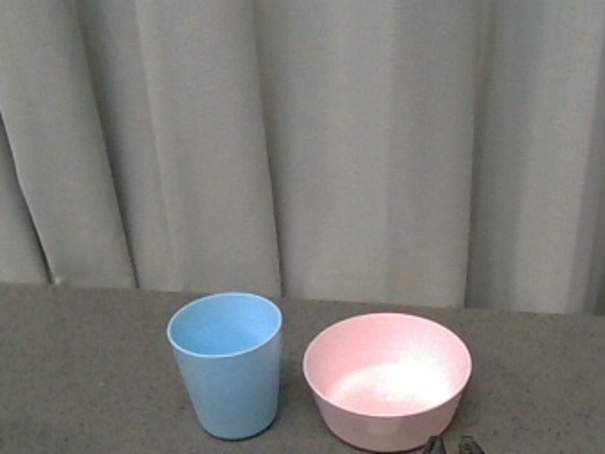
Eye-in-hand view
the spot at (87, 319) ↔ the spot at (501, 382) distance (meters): 0.374
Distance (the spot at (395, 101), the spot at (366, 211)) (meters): 0.105
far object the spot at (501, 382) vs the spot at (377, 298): spot at (377, 298)
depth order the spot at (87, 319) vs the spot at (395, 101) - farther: spot at (87, 319)
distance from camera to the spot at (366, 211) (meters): 0.622
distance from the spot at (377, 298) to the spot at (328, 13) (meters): 0.257
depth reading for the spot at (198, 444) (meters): 0.507
